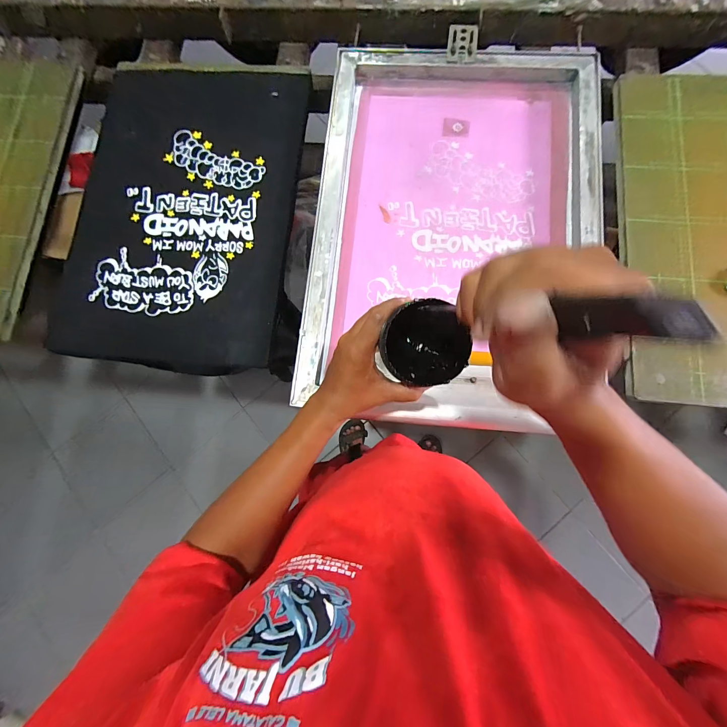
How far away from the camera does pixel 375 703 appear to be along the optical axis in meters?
0.15

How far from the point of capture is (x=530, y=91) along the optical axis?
1.936 ft

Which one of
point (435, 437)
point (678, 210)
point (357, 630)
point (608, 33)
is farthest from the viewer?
point (435, 437)

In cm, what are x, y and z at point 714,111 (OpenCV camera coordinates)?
(62.3, -44.8, 57.3)

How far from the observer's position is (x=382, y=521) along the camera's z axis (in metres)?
0.28

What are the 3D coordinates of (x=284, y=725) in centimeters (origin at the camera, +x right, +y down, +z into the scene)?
(-3.5, 16.2, 14.4)

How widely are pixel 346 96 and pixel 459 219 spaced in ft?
1.01

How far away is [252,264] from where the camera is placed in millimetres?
566

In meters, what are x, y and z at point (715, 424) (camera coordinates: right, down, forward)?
(1.492, 0.258, 1.368)

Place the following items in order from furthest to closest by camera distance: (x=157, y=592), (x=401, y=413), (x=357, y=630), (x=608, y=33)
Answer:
1. (x=608, y=33)
2. (x=401, y=413)
3. (x=157, y=592)
4. (x=357, y=630)

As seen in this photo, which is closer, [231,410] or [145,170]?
[145,170]

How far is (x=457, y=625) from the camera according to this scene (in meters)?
0.19

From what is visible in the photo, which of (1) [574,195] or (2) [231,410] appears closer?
(1) [574,195]

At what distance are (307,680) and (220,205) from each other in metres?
0.66

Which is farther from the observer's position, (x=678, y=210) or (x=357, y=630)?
(x=678, y=210)

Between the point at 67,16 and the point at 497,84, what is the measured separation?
0.84m

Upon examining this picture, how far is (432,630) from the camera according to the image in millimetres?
183

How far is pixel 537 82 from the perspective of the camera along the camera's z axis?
588 millimetres

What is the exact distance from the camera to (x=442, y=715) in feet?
0.47

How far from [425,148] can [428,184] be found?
0.07 m

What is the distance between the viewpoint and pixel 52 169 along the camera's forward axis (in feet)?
2.08

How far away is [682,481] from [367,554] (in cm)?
22.2

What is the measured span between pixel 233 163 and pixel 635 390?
0.79 m
